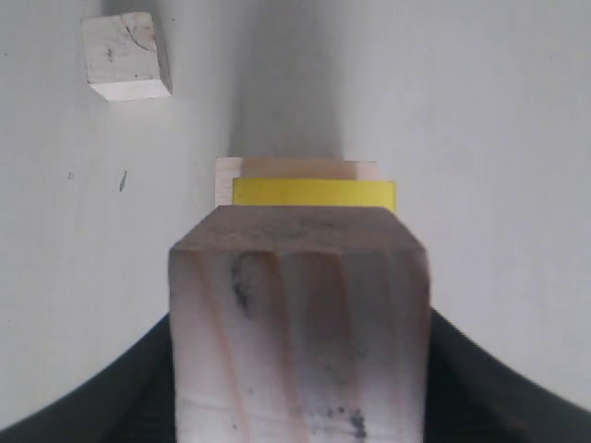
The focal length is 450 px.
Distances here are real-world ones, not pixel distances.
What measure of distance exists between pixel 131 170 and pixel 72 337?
11.2 cm

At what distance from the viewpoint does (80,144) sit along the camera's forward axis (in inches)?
11.71

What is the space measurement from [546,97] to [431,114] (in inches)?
3.37

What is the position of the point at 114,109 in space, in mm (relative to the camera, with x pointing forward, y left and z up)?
(301, 118, 62)

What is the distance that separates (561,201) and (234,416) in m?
0.330

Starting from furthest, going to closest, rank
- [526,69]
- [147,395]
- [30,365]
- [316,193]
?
[526,69], [30,365], [316,193], [147,395]

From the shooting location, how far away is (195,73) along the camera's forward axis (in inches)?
12.09

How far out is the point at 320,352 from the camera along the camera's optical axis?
7.8 centimetres

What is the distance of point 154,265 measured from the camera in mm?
297

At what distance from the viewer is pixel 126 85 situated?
0.888ft

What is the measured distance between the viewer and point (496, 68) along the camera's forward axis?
0.326m

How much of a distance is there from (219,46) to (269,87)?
0.043 metres

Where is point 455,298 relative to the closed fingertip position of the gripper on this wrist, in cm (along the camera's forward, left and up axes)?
(19.6, -11.0, -3.2)

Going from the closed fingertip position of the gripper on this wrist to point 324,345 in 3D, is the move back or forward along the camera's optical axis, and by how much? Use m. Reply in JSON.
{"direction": "back", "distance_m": 0.042}

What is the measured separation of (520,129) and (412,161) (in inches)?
3.24

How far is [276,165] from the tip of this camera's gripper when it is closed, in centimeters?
11.8

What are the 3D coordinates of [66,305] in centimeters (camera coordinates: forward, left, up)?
(29.1, 14.4, -6.5)

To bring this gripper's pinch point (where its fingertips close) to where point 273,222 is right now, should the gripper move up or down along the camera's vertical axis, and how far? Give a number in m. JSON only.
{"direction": "up", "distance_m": 0.029}

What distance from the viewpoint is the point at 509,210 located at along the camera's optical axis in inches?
12.70

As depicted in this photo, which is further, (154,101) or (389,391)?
(154,101)

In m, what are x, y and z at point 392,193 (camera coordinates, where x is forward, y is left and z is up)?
(0.169, -0.037, 0.004)

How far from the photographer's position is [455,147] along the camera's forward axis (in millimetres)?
320

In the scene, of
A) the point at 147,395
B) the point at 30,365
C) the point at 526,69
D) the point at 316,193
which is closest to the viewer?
the point at 147,395

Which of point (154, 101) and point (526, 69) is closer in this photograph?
point (154, 101)

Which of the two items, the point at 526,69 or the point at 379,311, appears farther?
the point at 526,69

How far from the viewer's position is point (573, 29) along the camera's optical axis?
333 mm

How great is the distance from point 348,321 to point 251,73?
0.260m
